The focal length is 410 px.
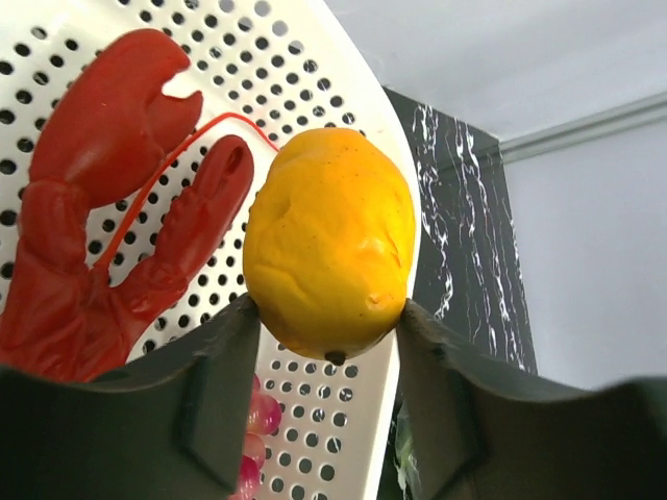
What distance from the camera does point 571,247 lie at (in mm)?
635

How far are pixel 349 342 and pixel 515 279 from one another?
1.807 feet

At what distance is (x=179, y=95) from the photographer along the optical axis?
218 millimetres

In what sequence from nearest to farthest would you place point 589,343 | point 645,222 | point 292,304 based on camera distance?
point 292,304
point 645,222
point 589,343

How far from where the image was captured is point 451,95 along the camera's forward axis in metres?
0.449

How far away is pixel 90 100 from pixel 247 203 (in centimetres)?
10.6

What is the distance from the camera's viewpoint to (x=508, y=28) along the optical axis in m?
0.328

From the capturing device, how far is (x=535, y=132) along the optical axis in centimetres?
63.6

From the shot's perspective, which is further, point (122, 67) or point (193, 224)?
point (193, 224)

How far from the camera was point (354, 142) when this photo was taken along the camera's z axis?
0.459ft

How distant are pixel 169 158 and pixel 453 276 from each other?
340mm

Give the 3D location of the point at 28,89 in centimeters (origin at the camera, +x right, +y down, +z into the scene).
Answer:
(-12.9, -6.9, 16.9)

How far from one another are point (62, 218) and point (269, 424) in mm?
124

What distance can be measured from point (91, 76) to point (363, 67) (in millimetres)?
129

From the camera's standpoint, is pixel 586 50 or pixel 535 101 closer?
pixel 586 50

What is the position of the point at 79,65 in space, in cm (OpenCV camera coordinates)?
(-11.7, -8.7, 18.5)

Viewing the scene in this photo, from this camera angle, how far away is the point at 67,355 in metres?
0.131

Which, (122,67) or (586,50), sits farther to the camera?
(586,50)

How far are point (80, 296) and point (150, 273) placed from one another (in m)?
0.035

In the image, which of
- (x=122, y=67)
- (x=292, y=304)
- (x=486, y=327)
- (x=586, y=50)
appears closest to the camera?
(x=292, y=304)

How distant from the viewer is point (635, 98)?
543 mm

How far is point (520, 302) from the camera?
0.608m

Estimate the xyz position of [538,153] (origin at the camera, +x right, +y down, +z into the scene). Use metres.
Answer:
(0.327, -0.161, 0.649)
